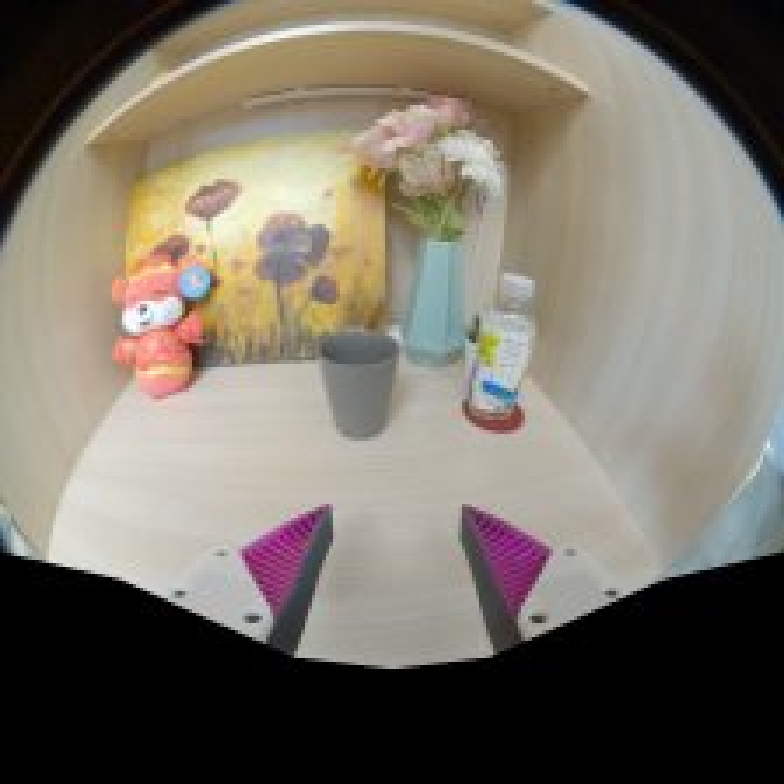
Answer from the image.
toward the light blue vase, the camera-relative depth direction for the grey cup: farther
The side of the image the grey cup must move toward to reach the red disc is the right.
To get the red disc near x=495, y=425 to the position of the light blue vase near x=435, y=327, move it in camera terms 6.9 centimeters left, 13.6 centimeters up and 5.9 centimeters forward.
